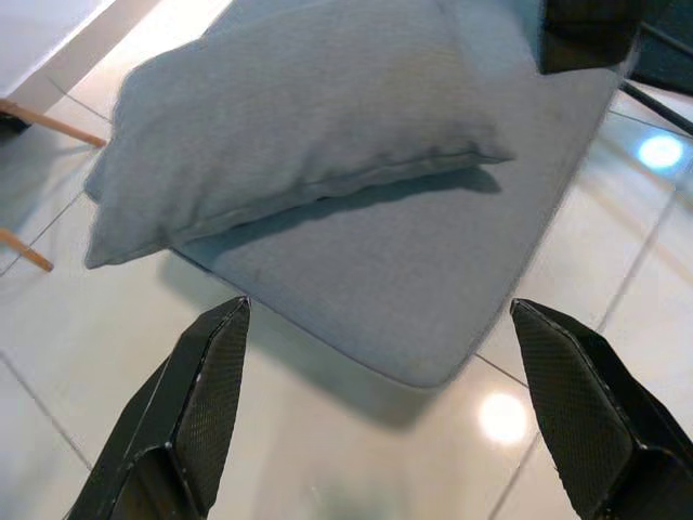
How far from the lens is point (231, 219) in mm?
450

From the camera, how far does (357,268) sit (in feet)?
1.432

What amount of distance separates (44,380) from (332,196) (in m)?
0.820

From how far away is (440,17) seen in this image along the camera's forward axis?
1.399 feet

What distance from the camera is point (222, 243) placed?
494 millimetres

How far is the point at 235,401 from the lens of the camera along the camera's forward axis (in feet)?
0.318

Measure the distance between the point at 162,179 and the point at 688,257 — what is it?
793 millimetres

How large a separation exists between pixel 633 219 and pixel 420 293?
55.4 centimetres

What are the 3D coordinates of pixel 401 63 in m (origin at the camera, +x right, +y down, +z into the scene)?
(0.049, -0.167, 0.381)

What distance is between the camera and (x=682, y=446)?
0.221 feet

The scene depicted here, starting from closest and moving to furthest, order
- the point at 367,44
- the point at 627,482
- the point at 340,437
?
the point at 627,482 < the point at 367,44 < the point at 340,437

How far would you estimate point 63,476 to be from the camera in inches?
32.20

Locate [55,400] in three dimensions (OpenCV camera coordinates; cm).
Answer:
(-58.4, 29.3, 88.3)

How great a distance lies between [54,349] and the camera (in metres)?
0.930

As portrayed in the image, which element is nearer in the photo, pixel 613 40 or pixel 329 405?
pixel 613 40

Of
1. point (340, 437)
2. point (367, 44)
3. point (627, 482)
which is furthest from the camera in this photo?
point (340, 437)

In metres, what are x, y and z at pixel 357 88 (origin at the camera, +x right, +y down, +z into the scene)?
(0.011, -0.143, 0.377)

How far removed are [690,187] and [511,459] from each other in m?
0.561

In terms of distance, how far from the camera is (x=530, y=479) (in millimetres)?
631

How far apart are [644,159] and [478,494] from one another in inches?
25.62

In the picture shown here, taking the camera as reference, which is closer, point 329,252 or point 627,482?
point 627,482

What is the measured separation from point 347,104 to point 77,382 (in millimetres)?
841

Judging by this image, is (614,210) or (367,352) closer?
(367,352)
